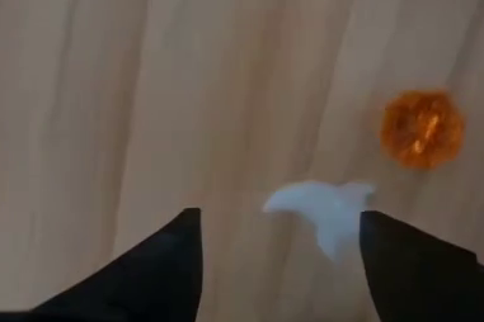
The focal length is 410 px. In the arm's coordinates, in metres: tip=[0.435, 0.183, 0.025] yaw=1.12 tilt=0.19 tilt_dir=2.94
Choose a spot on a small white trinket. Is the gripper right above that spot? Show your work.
Small white trinket: at (319, 207)
Where the gripper would land: (291, 208)
Gap right in the picture: about 0.010 m
Gap up in the picture: about 0.000 m
Picture right, in the arm's axes = (cos(yaw), sin(yaw)) = (cos(1.12), sin(1.12)) = (0.436, 0.900)
Picture up, in the arm's axes = (-sin(yaw), cos(yaw)) = (-0.900, 0.436)
Move = gap right * picture right + gap up * picture up = 0.010 * (0.436, 0.900) + 0.000 * (-0.900, 0.436) = (0.004, 0.009) m
Target = tip + move = (0.435, 0.183) + (0.004, 0.009) = (0.439, 0.192) m
Distance to move = sqrt(0.004^2 + 0.009^2) = 0.010 m
Lined up (within 0.02 m)? 0.010 < 0.02, so yes
